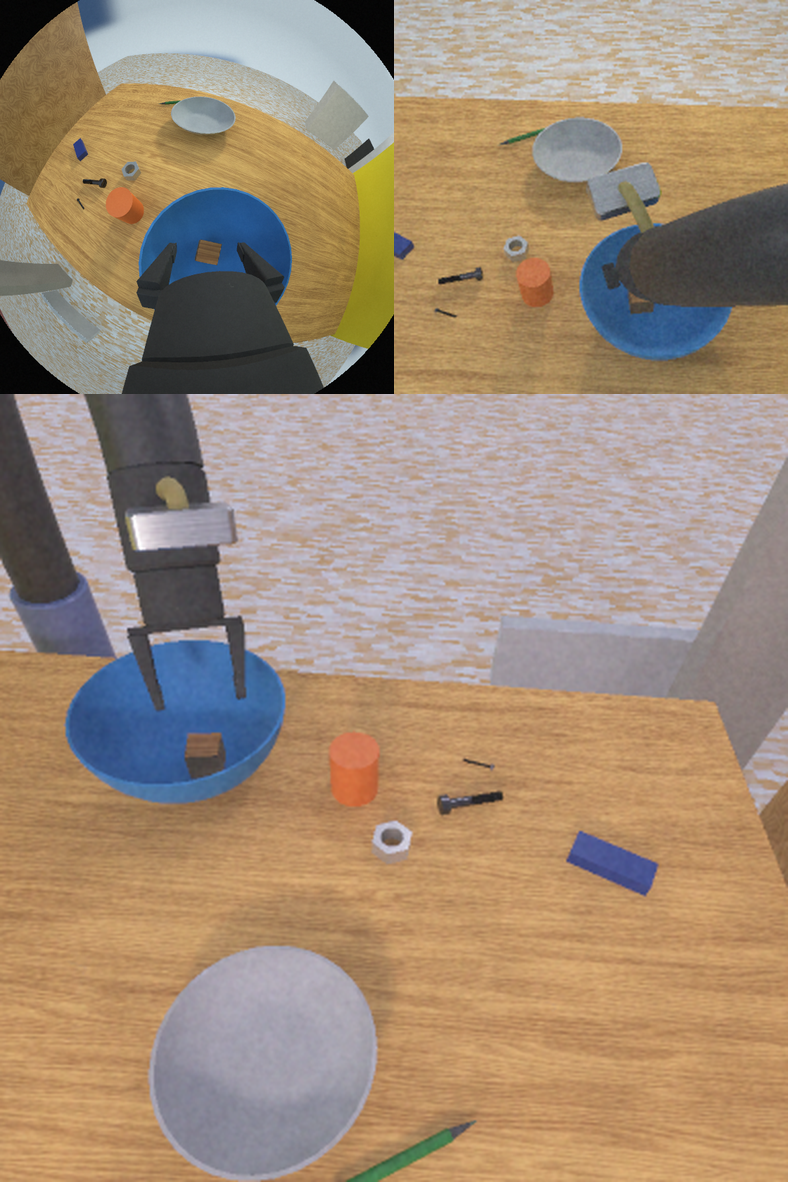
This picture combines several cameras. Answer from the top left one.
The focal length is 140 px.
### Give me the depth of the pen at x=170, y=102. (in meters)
0.334 m

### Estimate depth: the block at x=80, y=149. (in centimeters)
26.1 cm

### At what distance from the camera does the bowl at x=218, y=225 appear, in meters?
0.222 m

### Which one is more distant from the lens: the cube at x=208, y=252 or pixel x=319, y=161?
pixel x=319, y=161

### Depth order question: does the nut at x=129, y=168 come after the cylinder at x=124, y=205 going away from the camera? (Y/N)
Y

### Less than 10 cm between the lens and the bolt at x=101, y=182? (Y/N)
N

